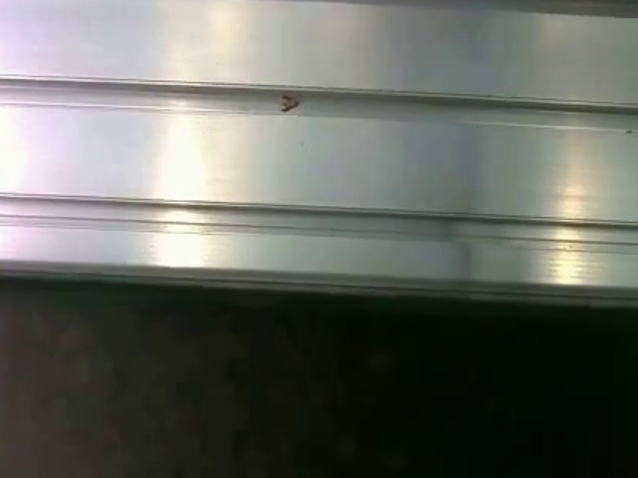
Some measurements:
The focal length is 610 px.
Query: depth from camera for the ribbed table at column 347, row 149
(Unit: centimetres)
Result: About 20.6 centimetres.
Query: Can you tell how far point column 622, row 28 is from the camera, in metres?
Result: About 0.206 metres.
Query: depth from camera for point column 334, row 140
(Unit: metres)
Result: About 0.206 metres.
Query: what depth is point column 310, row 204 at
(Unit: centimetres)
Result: About 20.4 centimetres.
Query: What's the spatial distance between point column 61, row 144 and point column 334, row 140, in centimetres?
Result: About 9.2 centimetres.
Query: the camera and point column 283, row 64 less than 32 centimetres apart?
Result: Yep.
